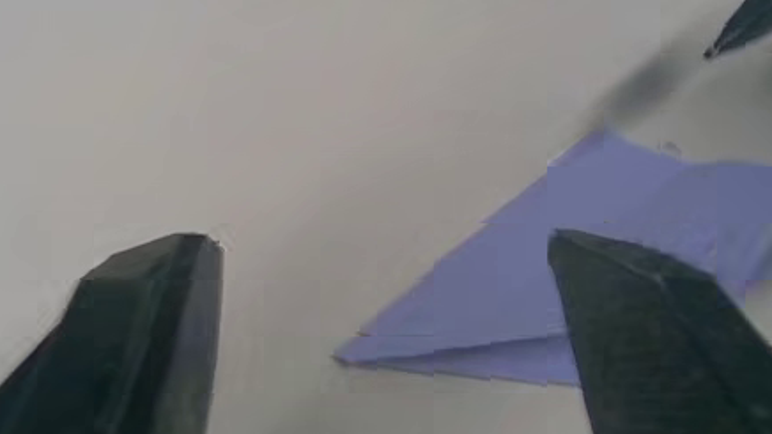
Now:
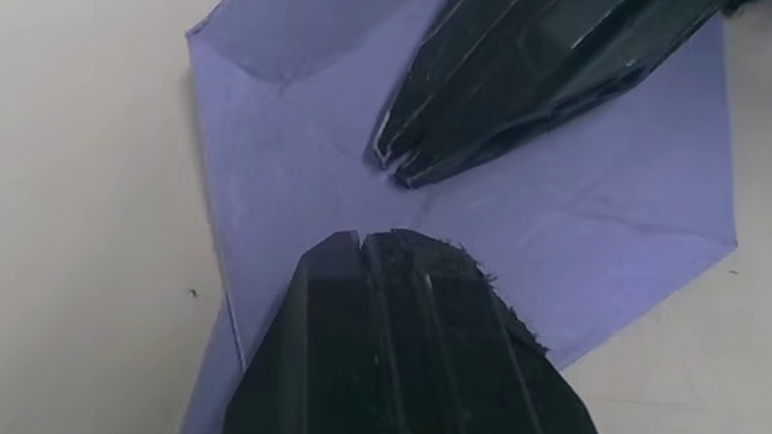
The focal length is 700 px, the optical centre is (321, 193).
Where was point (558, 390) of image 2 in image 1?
on the gripper
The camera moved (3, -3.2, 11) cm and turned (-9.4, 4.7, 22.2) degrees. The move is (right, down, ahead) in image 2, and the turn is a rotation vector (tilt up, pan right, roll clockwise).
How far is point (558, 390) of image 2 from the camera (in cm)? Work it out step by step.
In image 1: it moves with the camera, so can't triangulate
Depth by eye ≈ 6.5 cm
